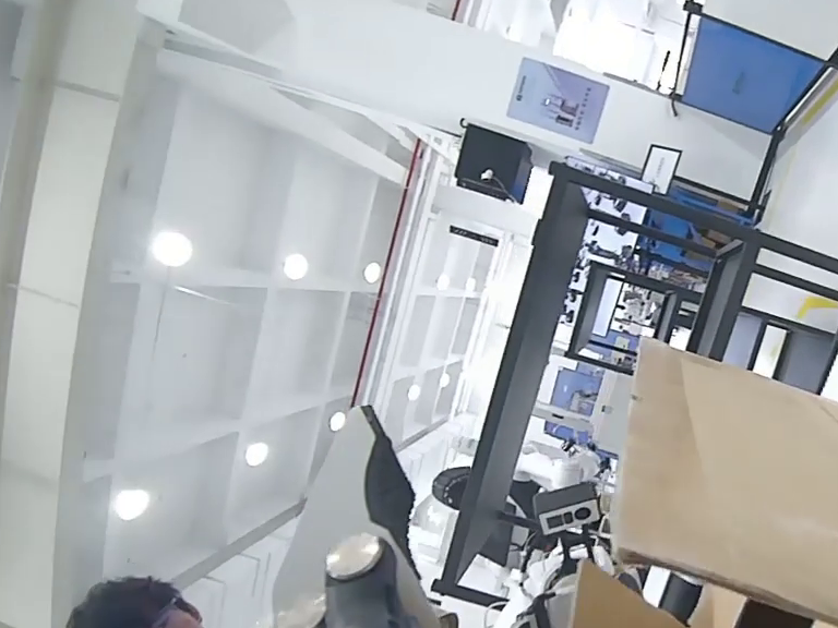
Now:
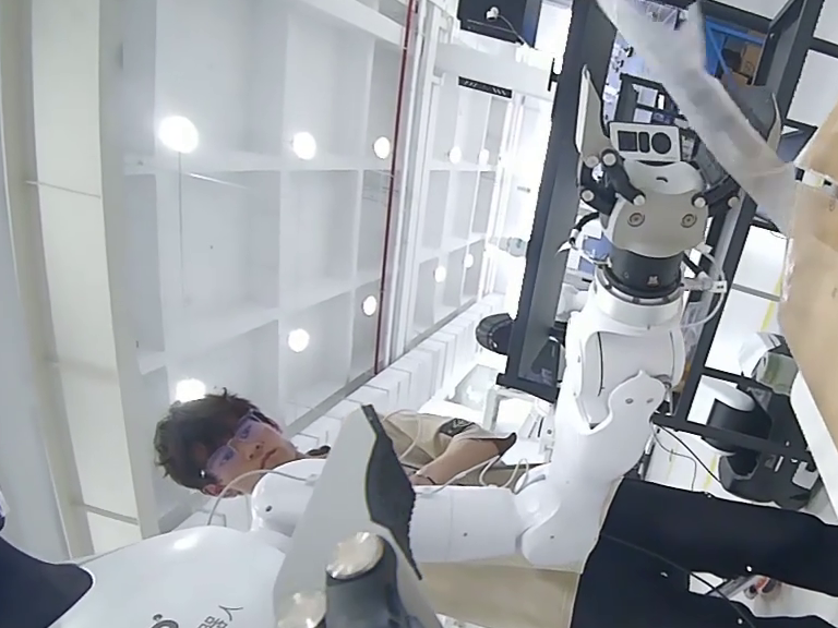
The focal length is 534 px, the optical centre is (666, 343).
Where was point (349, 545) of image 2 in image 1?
on the gripper
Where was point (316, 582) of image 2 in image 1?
on the gripper
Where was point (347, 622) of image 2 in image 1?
on the gripper
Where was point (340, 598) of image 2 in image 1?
on the gripper
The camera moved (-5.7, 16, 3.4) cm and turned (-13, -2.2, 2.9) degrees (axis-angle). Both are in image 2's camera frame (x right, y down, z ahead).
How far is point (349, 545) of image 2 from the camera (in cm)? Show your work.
In image 1: it moves with the camera, so can't triangulate
Depth ≈ 7.8 cm
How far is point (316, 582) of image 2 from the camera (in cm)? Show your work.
In image 1: it moves with the camera, so can't triangulate
Depth ≈ 7.9 cm
